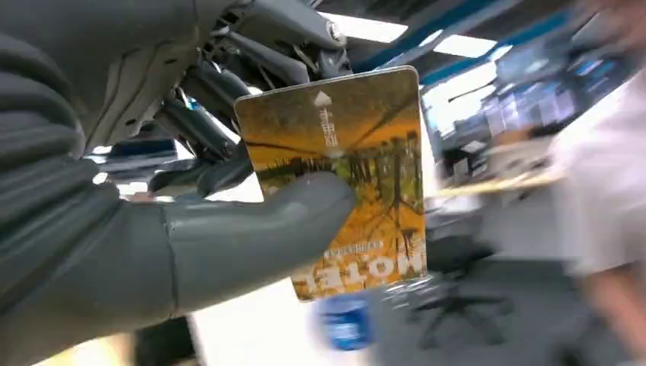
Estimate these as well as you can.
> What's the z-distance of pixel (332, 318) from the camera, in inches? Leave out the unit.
15
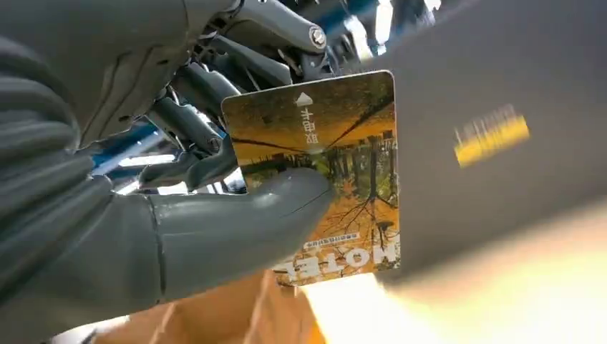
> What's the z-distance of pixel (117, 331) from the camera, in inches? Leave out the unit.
10
